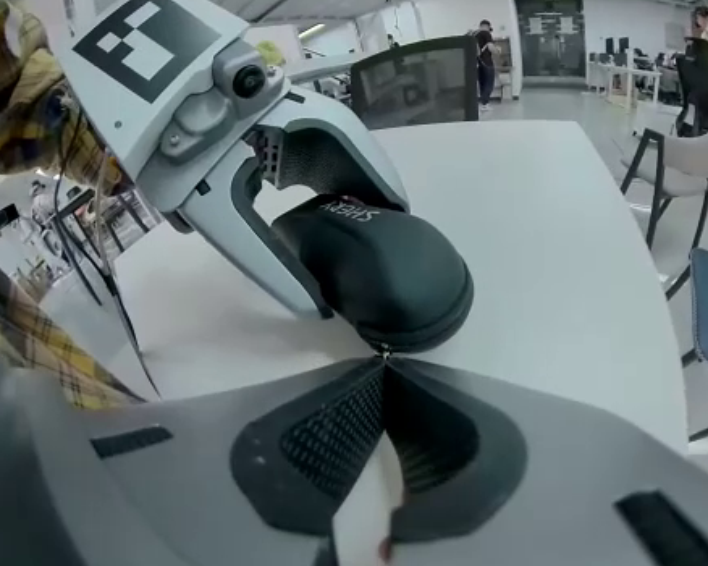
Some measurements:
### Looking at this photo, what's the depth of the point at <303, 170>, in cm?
17.3cm

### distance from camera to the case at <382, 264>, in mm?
102mm

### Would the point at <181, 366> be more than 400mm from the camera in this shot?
no

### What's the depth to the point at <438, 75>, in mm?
579mm

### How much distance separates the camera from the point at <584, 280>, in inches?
4.7in

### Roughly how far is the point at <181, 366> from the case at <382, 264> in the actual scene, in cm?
19.2cm

